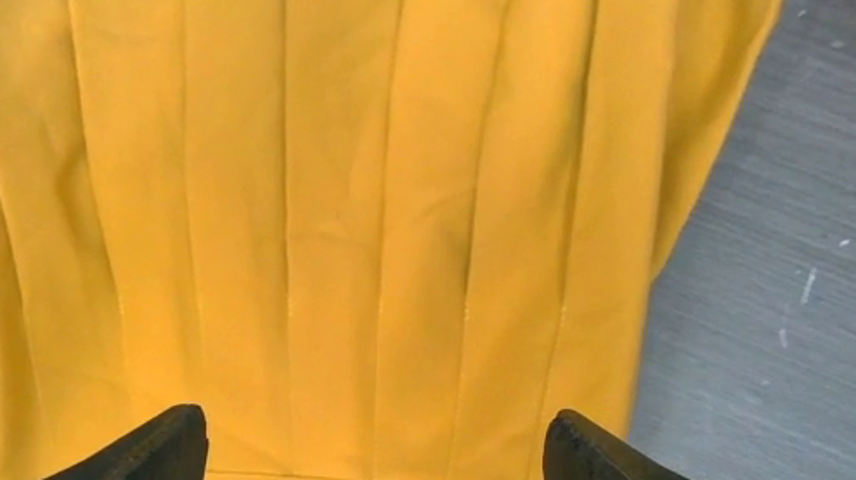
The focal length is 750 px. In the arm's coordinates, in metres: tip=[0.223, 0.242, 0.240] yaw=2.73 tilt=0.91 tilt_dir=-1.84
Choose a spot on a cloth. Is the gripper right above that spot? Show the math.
Cloth: at (345, 125)
Spot straight below the gripper: (457, 381)
Gap right in the image ~ -0.052 m
Gap up in the image ~ 0.122 m
Image right, in the arm's axes = (cos(yaw), sin(yaw)) = (cos(2.73), sin(2.73)) = (-0.916, 0.400)
Image up, in the arm's axes = (-sin(yaw), cos(yaw)) = (-0.400, -0.916)
Move = gap right * image right + gap up * image up = -0.052 * (-0.916, 0.400) + 0.122 * (-0.400, -0.916) = (-0.001, -0.133) m
New position = tip + move = (0.223, 0.242) + (-0.001, -0.133) = (0.222, 0.109) m
Distance to move = sqrt((-0.001)**2 + (-0.133)**2) = 0.133 m
Lined up (within 0.02 m)? 0.133 >= 0.02, so no
